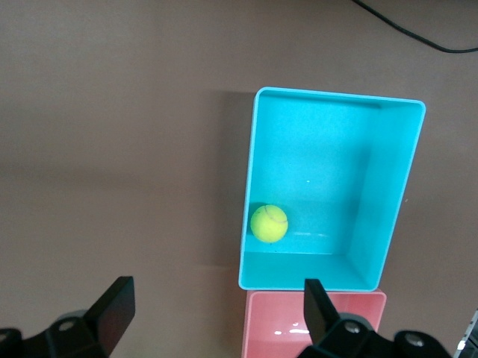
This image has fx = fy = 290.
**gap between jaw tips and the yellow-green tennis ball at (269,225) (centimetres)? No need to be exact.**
32

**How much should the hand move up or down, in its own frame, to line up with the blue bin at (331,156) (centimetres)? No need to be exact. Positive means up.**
6

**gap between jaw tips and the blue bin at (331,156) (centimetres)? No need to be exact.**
40

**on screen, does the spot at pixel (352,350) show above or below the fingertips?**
below

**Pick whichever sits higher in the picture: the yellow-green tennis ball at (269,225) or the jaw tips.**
the yellow-green tennis ball at (269,225)

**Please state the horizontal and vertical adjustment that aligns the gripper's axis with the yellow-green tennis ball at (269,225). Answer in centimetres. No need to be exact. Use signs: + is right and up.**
[6, -5]

